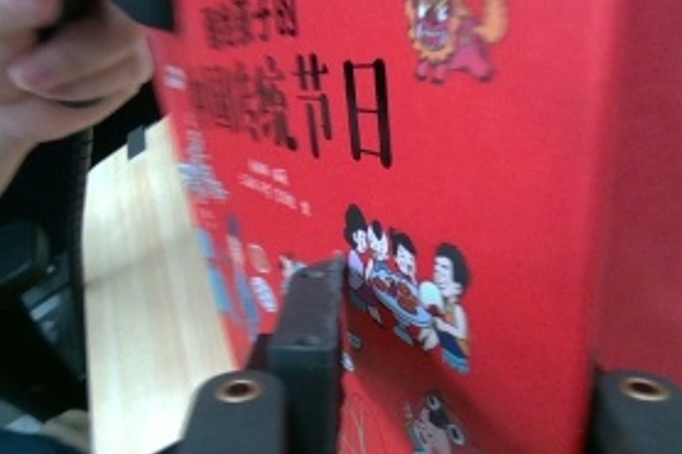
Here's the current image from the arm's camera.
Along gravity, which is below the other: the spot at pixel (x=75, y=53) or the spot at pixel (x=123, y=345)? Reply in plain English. The spot at pixel (x=123, y=345) is lower.
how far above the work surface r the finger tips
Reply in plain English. The drop is 6.4 in.
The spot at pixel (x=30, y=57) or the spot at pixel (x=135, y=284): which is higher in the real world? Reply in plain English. It's the spot at pixel (x=30, y=57).
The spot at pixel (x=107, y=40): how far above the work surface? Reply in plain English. Its height is 7.2 in.
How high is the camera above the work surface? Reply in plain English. It's 10.0 in up.
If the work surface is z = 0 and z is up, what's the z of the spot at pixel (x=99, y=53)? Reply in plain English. It's 7.1 in up.
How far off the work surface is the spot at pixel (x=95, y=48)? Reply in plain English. It's 7.2 in up.
